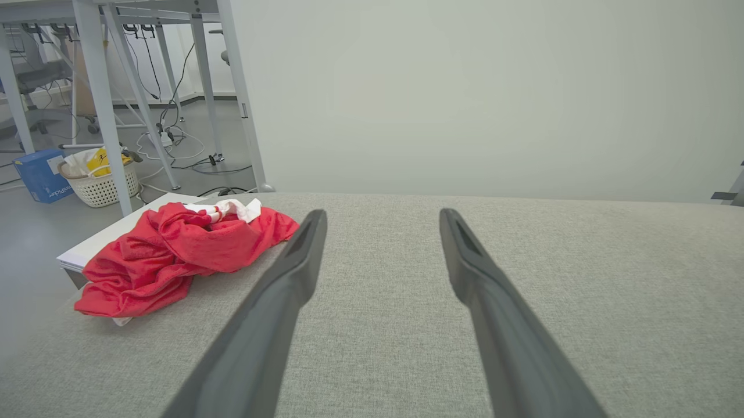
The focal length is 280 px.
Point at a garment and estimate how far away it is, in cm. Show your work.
Location: (184, 242)
Edge pixels: (158, 210), (192, 277)
Size in pixels = √((192 - 158)² + (277 - 210)²) = 75 px
Physical size ≈ 7.2 cm
Distance from the camera = focal length × physical size / size in pixels = 280 × 7.2 / 75 = 26.9 cm
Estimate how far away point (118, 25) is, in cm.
97.2
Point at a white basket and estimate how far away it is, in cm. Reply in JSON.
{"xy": [94, 187], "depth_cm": 108.7}
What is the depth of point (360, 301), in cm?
27.4
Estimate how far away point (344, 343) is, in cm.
23.9
